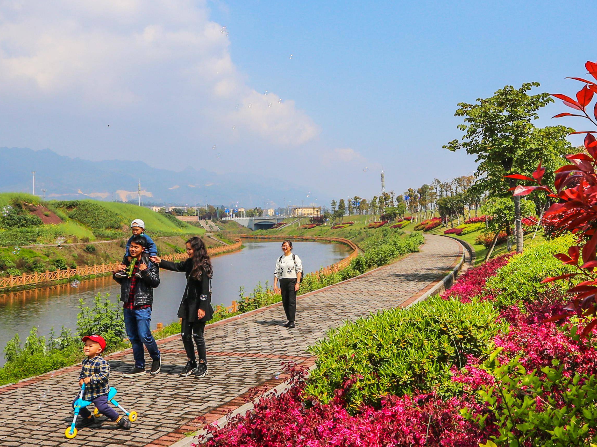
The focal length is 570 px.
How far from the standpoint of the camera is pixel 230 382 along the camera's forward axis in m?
7.87

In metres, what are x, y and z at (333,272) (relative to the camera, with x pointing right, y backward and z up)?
(1.49, -21.91, -1.73)

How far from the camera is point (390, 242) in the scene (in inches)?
1247

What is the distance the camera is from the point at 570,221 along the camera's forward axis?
2025 millimetres

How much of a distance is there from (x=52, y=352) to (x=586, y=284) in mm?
9953

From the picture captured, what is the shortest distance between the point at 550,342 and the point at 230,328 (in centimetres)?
879

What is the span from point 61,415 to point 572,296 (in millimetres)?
5761

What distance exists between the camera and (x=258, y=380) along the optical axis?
787 centimetres

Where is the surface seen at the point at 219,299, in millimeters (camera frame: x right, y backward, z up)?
(-3674, -29489, -3591)

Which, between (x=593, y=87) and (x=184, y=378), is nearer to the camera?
(x=593, y=87)

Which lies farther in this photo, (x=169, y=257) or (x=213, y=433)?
(x=169, y=257)

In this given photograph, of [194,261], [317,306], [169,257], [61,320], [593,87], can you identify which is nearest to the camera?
[593,87]

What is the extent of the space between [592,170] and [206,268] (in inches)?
259

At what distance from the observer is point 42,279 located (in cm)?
3604

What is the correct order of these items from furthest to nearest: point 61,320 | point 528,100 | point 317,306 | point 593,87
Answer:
point 61,320 > point 528,100 > point 317,306 > point 593,87

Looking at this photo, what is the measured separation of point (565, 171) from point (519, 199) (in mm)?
20055

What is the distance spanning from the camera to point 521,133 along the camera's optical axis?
1960 centimetres

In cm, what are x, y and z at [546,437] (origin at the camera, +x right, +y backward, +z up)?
(108, -245, -91)

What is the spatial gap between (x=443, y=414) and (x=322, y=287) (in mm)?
14593

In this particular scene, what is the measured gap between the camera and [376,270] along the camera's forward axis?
23.1 meters

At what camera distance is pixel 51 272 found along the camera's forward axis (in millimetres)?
37673

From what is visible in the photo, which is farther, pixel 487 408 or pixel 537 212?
pixel 537 212

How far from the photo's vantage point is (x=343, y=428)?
4023 mm
